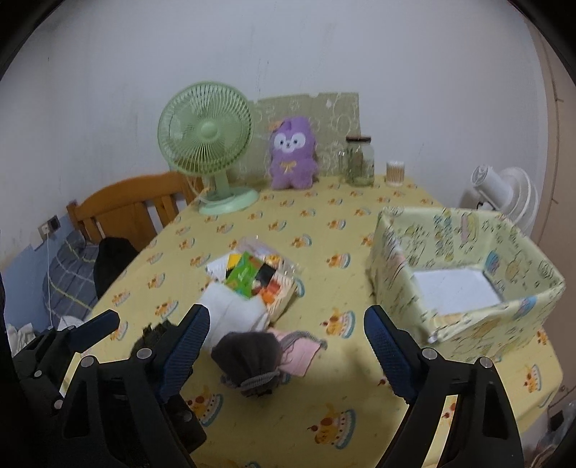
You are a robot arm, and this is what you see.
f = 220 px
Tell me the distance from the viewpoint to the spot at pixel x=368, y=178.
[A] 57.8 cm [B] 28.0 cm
A
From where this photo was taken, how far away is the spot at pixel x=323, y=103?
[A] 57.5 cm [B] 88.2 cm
A
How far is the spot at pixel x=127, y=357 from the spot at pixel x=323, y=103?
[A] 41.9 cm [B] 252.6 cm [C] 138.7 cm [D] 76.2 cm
D
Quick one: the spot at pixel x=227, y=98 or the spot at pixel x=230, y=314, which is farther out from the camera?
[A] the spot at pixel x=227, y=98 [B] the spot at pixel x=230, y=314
A
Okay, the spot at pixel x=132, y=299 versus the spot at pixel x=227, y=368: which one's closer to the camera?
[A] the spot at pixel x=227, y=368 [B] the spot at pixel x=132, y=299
A
